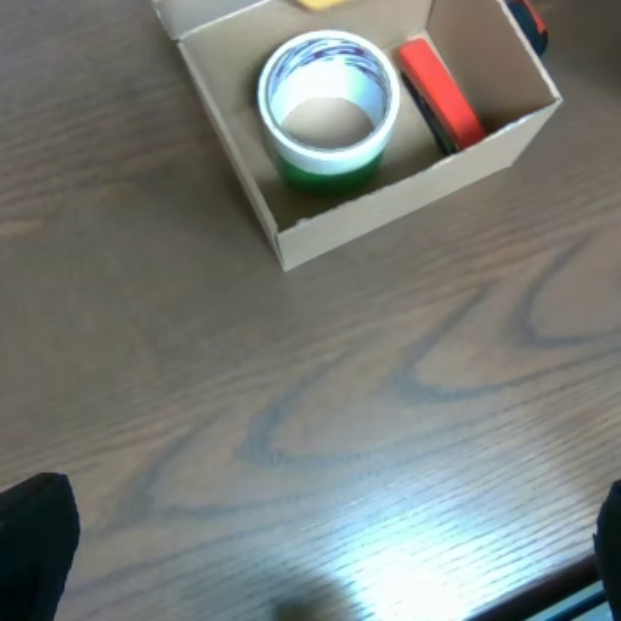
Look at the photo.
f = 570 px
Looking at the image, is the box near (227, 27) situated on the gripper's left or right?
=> left
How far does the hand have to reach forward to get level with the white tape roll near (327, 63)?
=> approximately 14 in
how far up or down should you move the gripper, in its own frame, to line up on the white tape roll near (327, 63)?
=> up: 2 in
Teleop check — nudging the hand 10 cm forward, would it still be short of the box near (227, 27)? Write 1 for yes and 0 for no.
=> 1
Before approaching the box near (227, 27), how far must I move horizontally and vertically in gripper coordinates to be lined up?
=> left: 3 in, up: 3 in
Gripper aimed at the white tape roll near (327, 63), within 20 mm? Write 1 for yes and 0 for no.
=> 0
